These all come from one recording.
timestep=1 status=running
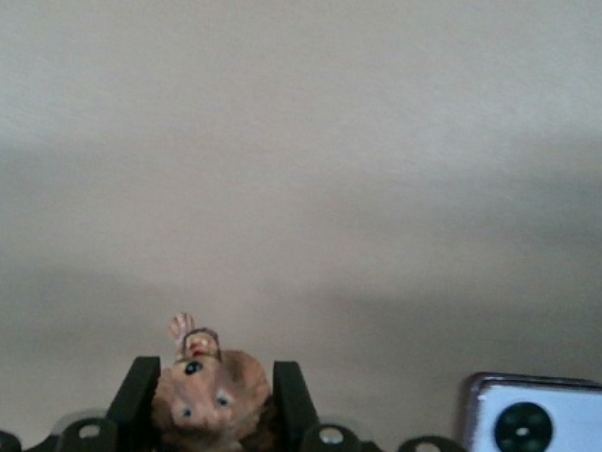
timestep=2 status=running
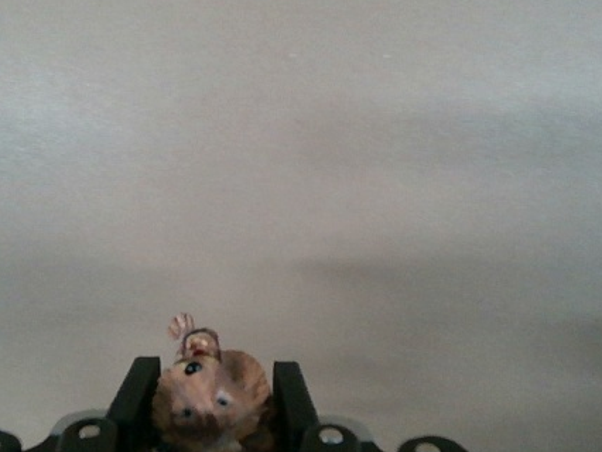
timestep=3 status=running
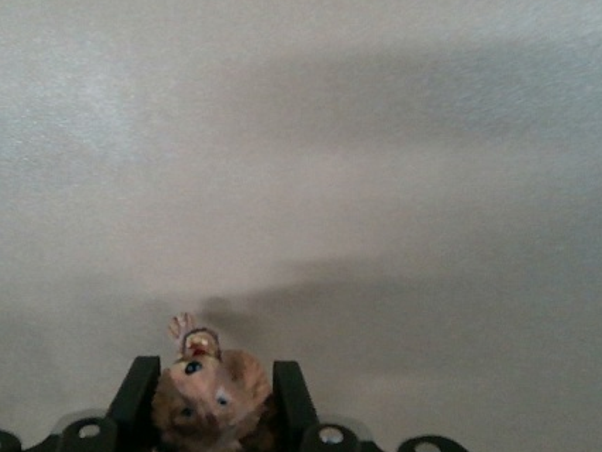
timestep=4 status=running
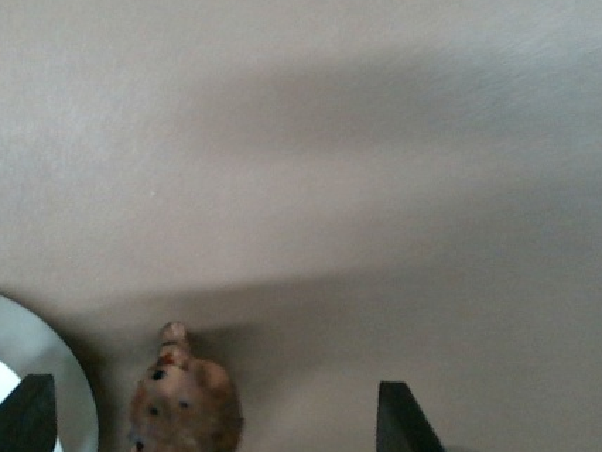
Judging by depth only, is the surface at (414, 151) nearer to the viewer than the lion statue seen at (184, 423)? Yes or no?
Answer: no
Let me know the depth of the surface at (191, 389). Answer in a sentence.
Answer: Measured from the camera, the surface at (191, 389) is 14.8 centimetres away.
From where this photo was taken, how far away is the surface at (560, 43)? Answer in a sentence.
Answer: The surface at (560, 43) appears at a camera distance of 20.2 centimetres.
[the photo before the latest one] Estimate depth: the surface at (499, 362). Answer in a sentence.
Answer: The range from the camera to the surface at (499, 362) is 21.3 centimetres.
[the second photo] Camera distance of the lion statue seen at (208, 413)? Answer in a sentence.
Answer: The lion statue seen at (208, 413) lies at roughly 12.4 centimetres from the camera.
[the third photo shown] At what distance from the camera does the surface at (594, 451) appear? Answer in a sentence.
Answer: The surface at (594, 451) has a depth from the camera of 22.3 centimetres.
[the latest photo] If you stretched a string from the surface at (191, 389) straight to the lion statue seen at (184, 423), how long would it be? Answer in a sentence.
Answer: A string stretched from the surface at (191, 389) to the lion statue seen at (184, 423) would measure 0.9 centimetres.
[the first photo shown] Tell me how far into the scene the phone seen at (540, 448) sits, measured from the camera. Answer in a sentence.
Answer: The phone seen at (540, 448) is at a depth of 28.9 centimetres.
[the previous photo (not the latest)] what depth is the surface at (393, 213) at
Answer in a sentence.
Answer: The z-distance from the camera to the surface at (393, 213) is 19.8 centimetres.
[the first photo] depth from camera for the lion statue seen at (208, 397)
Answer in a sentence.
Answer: The camera sees the lion statue seen at (208, 397) at a depth of 12.4 centimetres.
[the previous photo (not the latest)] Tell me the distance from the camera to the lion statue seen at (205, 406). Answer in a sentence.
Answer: The lion statue seen at (205, 406) appears at a camera distance of 12.5 centimetres.
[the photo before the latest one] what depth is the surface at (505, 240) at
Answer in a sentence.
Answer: By my estimate, the surface at (505, 240) is 20.2 centimetres from the camera.
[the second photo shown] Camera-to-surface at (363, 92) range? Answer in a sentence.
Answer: Looking through the camera, the surface at (363, 92) is about 28.2 centimetres away.
